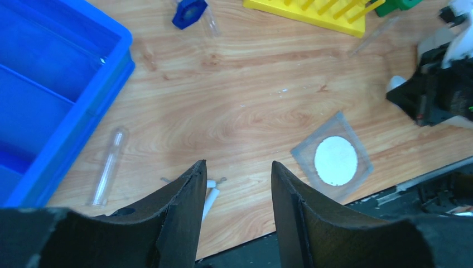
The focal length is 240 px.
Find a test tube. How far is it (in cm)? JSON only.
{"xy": [117, 142], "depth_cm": 31.1}
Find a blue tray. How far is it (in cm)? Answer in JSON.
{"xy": [68, 64], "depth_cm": 30.0}
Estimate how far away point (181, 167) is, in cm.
33.4
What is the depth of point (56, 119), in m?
0.290
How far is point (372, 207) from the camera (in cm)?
42.9
